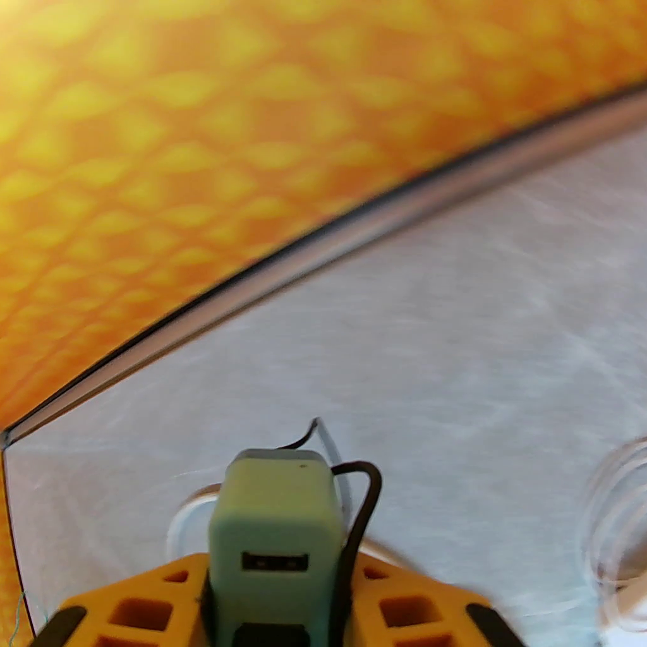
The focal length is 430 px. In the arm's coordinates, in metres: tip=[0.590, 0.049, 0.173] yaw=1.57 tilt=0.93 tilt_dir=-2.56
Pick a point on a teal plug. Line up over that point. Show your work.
Teal plug: at (275, 526)
Spot straight below the gripper: (443, 490)
Error right in the image ≈ 0.015 m (as if seen from straight overhead; perspective puts the point's pixel left of the landing spot)
Error up in the image ≈ 0.012 m (as if seen from straight overhead; perspective puts the point's pixel below the landing spot)
Image right, in the arm's axes = (cos(yaw), sin(yaw)) = (cos(1.57), sin(1.57)) = (0.001, 1.000)
Image up, in the arm's axes = (-sin(yaw), cos(yaw)) = (-1.000, 0.001)
Move = error right · image right + error up · image up = 0.015 · (0.001, 1.000) + 0.012 · (-1.000, 0.001) = (-0.012, 0.015) m
Target = tip + move = (0.590, 0.049) + (-0.012, 0.015) = (0.578, 0.064) m
Length of the move = √((-0.012)² + 0.015²) = 0.019 m
Lined up before moving (within 0.02 m)? 0.019 < 0.02, so yes
